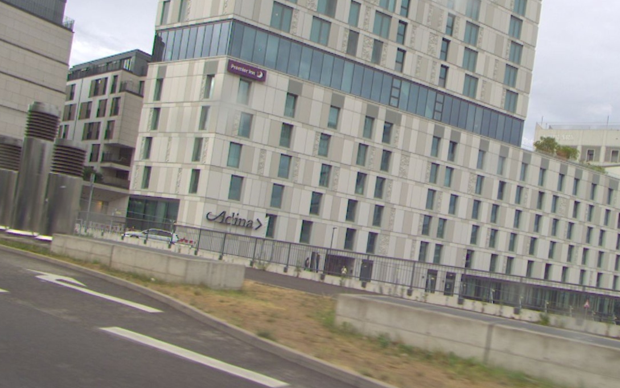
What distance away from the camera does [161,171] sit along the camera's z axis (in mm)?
58123

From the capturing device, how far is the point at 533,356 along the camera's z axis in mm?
7576

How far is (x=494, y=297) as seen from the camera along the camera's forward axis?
18.2 metres

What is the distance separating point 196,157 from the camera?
183 ft

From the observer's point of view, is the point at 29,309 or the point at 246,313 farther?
the point at 246,313

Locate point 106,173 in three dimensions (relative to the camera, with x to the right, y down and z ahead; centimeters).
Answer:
(-2670, -240, 8057)

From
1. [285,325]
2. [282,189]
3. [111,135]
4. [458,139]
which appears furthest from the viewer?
[111,135]

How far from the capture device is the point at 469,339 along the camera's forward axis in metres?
8.24

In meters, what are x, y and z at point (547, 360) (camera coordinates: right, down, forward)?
(3.36, 2.27, 7.44)

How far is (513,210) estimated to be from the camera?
66.9 m

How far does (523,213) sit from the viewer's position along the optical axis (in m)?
67.5

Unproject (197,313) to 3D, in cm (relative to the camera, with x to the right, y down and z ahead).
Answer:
(-172, 180, 904)

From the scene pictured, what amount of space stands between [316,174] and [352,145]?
16.4 ft

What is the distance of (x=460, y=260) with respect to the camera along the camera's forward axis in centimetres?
6371

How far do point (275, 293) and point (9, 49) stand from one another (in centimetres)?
6283

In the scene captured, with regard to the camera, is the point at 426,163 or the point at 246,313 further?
the point at 426,163

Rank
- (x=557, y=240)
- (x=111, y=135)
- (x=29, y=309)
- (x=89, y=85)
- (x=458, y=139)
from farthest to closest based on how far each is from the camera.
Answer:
(x=89, y=85) → (x=111, y=135) → (x=557, y=240) → (x=458, y=139) → (x=29, y=309)

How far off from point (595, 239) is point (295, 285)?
65.9 meters

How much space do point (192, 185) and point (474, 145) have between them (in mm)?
32071

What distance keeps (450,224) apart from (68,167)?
2015 inches

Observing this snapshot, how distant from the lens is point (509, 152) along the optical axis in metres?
66.8

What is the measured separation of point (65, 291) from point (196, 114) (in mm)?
46783
